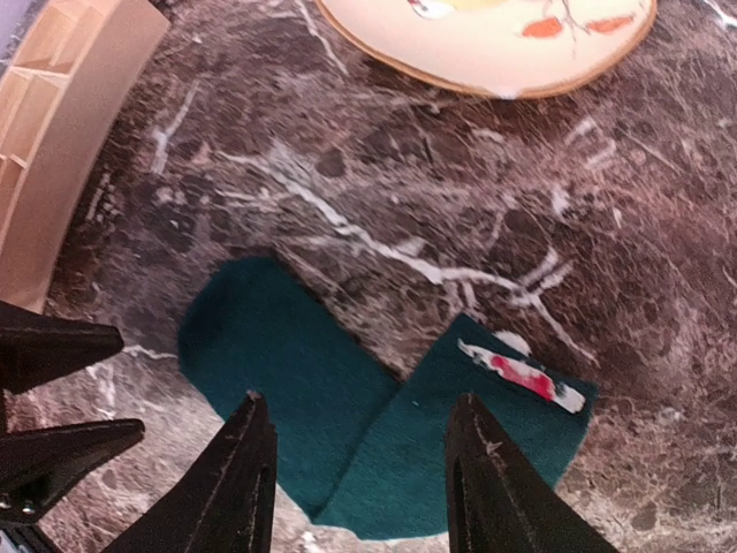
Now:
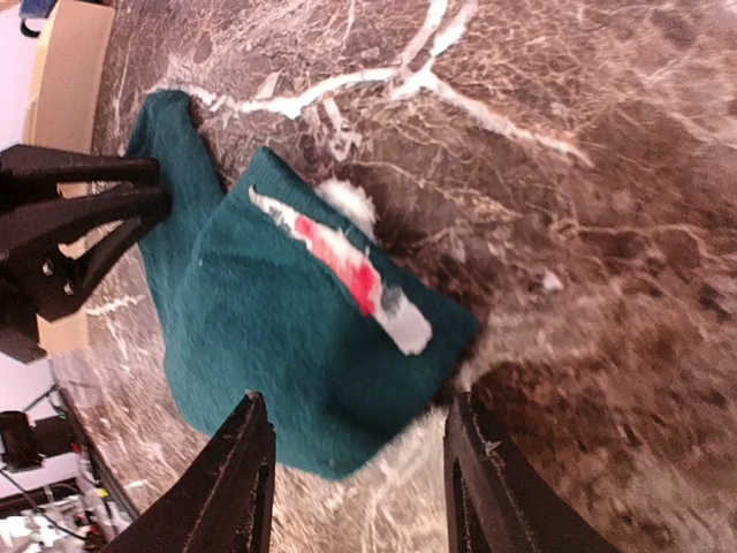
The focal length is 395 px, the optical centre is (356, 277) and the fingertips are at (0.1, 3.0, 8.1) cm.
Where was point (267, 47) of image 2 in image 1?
[416, 212]
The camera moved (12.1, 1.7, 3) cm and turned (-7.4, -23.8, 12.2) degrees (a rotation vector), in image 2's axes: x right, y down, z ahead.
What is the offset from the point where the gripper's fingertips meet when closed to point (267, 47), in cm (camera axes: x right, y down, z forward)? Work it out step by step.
Same point in image 1: (416, 212)
Lens distortion: large, but it has little effect on this depth
With the camera's turn undone = (416, 212) rotated by (7.4, 23.8, -12.2) degrees = (586, 109)
Disparity in x = 586 - 267 = 319 px
Pixels from centre = 586 - 356 = 230 px
Depth = (focal length * move right - pixels from centre * move ahead) / disparity = (395 * 12.1 - 230 * 3) / 319 = (4779.5 - 690) / 319 = 4089.5 / 319 = 12.8 cm
Right of the camera ~ -3.3 cm
Down from the camera ~ -8.6 cm
Offset = (right, down, depth) - fingertips = (-3.3, -8.6, 12.8) - (0.1, 3.0, 8.1) = (-3.4, -11.6, 4.7) cm
Between the fingers? no
